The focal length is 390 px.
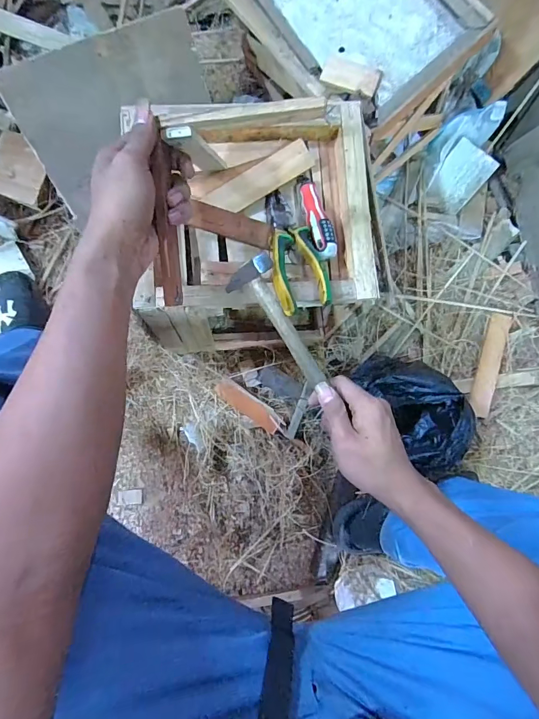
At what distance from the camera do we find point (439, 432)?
62.6 centimetres

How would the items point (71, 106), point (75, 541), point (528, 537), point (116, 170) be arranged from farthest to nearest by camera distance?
point (71, 106) > point (528, 537) > point (116, 170) > point (75, 541)

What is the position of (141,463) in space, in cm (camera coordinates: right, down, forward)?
(-23.1, 18.9, 70.8)

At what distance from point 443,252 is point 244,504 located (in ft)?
1.97

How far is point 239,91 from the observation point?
798 mm

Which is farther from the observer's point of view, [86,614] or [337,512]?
[337,512]

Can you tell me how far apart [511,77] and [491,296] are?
0.42m

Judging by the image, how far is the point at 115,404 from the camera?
305mm

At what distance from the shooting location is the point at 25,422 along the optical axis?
251 millimetres

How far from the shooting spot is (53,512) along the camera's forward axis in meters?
0.24

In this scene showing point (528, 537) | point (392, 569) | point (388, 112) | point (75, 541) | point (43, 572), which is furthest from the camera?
point (392, 569)

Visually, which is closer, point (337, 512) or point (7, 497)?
point (7, 497)

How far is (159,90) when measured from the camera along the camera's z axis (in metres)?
0.59

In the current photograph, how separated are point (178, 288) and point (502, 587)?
37.1 centimetres

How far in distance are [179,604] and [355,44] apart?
0.71 meters

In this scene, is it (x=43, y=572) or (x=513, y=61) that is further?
(x=513, y=61)

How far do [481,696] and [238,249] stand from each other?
0.50 meters

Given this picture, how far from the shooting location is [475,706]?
335 mm

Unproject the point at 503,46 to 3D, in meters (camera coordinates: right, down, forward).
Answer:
(0.438, -0.586, 0.734)

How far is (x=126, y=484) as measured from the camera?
699mm

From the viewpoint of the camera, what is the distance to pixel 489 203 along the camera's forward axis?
823 millimetres

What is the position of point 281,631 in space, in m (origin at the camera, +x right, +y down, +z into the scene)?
(0.012, 0.253, 0.365)

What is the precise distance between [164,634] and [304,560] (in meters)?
0.40
